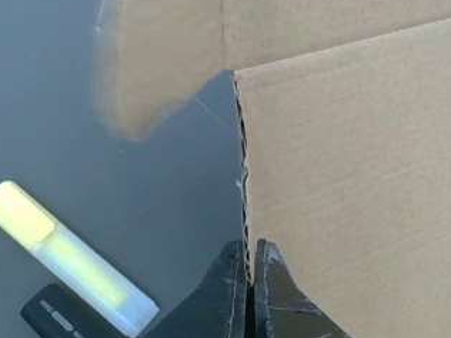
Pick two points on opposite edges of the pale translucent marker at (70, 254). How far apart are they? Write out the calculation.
Real size ≈ 2.3 cm
Edge pixels: (54, 274), (82, 241)
Size in pixels = √((82 − 54)² + (274 − 241)²) = 43 px
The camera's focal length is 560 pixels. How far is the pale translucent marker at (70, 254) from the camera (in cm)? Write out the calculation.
Distance from the camera = focal length × real size ÷ size in pixels = 560 × 2.3 ÷ 43 = 30.0 cm
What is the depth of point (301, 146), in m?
0.171
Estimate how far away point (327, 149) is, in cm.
17.7
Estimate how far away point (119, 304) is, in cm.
30.2
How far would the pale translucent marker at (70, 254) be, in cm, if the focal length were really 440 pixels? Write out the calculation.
Distance from the camera = focal length × real size ÷ size in pixels = 440 × 2.3 ÷ 43 = 23.5 cm
